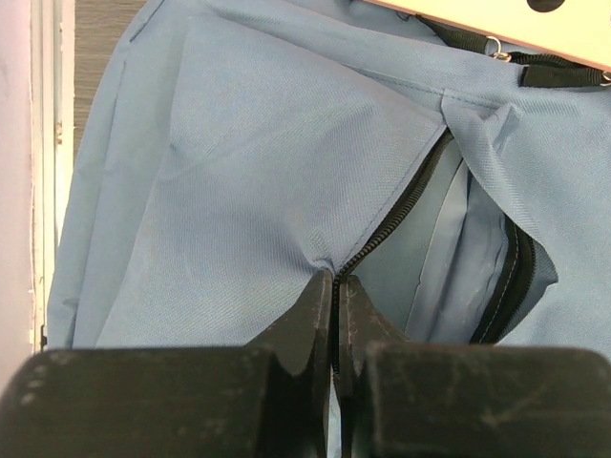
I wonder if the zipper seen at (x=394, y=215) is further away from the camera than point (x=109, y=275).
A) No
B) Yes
A)
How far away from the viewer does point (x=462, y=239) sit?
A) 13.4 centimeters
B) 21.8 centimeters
B)
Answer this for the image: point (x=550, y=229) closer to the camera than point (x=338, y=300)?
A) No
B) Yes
A)
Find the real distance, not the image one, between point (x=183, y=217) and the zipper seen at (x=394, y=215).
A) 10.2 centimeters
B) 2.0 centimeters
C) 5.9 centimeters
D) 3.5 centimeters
A)
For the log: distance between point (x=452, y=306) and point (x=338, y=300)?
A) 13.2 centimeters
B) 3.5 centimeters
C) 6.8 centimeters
A)
